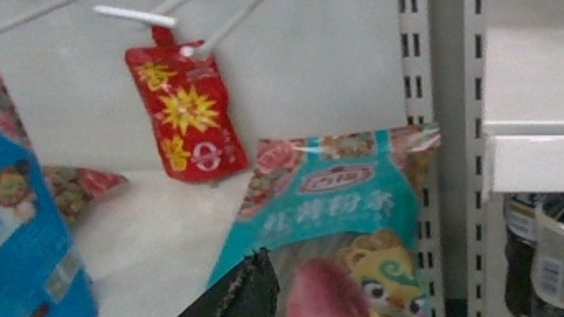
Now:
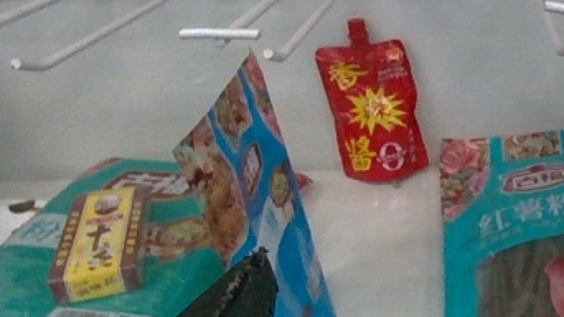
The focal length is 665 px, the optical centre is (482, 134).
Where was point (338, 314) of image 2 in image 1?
[101, 313]
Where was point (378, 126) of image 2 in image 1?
[191, 126]
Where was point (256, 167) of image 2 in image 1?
out of view
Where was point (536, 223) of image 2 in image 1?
[309, 224]
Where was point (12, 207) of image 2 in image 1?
out of view
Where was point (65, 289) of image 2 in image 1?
out of view
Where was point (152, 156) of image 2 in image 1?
out of view
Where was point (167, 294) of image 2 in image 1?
out of view
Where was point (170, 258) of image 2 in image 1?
out of view
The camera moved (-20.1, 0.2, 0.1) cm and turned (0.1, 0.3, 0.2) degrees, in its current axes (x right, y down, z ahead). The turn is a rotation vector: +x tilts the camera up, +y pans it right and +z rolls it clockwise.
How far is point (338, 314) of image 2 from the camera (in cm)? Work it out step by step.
In image 1: (101, 313)
Lens distortion: small
With the camera's turn undone = (101, 313) rotated by (-0.1, -0.3, -0.2) degrees = (97, 316)
Parallax in x = 97 - 338 = -241 px
Pixels from centre = 97 - 482 = -385 px
Depth = (focal length · move right - pixels from centre · move ahead) / parallax = (665 · (-20.1) - (-385) · 0.1) / (-241) = (-13366.5 - (-38.5)) / (-241) = -13328 / (-241) = 55.3 cm
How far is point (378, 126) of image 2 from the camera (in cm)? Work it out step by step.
In image 1: (191, 126)
Lens distortion: small
With the camera's turn undone = (191, 126) rotated by (-0.1, -0.3, -0.2) degrees = (187, 128)
Parallax in x = 187 - 378 = -191 px
Pixels from centre = 187 - 482 = -295 px
Depth = (focal length · move right - pixels from centre · move ahead) / parallax = (665 · (-20.1) - (-295) · 0.1) / (-191) = (-13366.5 - (-29.5)) / (-191) = -13337 / (-191) = 69.8 cm
